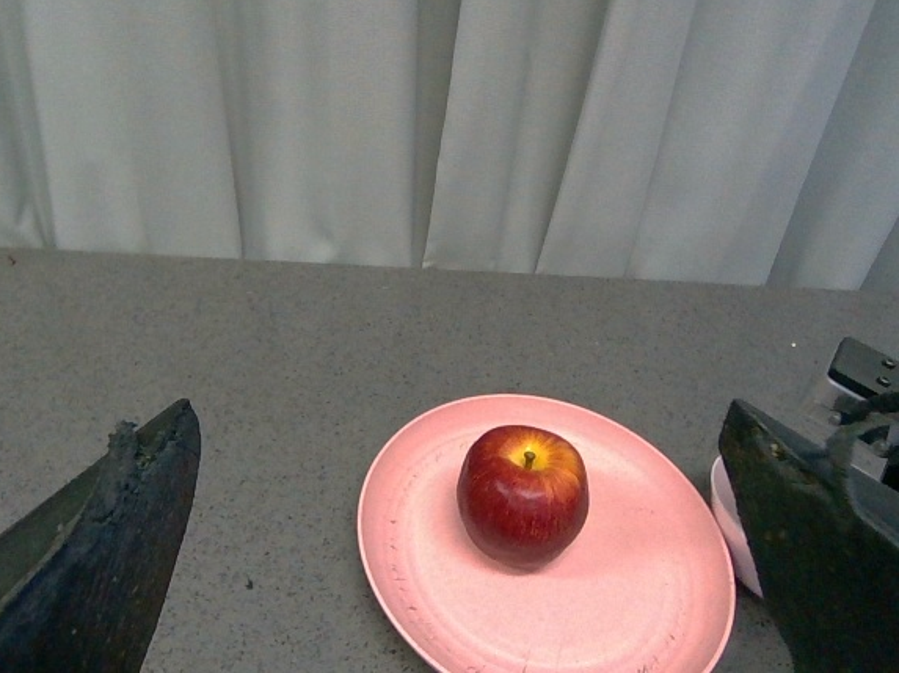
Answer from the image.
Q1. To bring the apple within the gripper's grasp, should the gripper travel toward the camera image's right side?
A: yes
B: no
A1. A

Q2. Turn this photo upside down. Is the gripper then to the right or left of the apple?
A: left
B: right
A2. B

